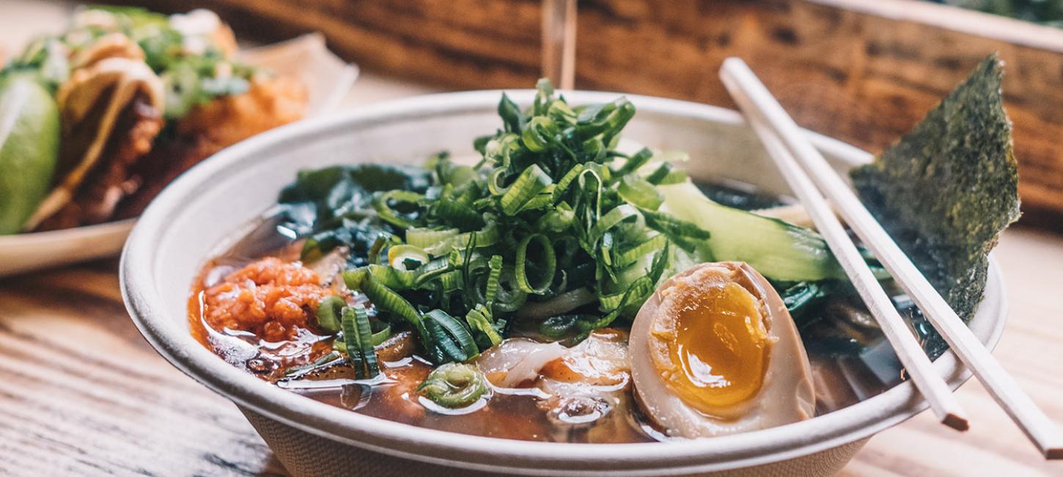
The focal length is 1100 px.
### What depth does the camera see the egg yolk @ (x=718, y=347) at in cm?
approximately 27.6 cm

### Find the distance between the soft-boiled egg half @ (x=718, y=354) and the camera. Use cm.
approximately 27.6 cm

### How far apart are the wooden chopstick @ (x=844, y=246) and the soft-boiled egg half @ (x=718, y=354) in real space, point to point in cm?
approximately 5.3 cm

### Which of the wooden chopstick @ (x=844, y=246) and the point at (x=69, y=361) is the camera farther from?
the point at (x=69, y=361)

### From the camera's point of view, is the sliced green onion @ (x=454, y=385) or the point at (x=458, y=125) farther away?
the point at (x=458, y=125)

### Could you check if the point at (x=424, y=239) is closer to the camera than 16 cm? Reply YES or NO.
NO

